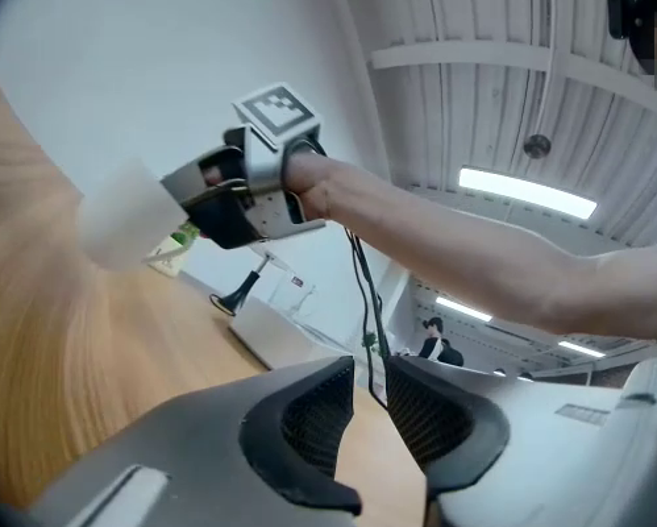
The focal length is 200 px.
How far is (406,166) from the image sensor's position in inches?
86.59

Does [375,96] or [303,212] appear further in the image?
[375,96]

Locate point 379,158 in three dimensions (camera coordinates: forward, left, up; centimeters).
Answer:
(190.9, -52.9, 112.9)

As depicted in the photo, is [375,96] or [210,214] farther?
[375,96]

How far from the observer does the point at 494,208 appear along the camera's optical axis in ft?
5.567

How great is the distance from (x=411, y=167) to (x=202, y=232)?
256.4cm

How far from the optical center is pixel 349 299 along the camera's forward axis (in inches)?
99.28

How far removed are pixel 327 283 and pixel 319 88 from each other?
5.606ft

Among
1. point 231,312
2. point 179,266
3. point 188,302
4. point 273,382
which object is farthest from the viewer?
point 231,312

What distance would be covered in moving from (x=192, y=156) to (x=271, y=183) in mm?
999

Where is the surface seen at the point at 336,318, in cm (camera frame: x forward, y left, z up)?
(240.4, -8.8, -67.1)

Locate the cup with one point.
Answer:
(125, 220)

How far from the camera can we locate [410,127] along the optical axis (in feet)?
5.671

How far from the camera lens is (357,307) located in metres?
2.764

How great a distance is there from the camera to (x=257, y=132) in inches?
6.05

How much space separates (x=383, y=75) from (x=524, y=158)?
1566 mm

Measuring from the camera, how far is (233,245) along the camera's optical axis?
220 millimetres

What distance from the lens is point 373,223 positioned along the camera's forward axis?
0.179 metres
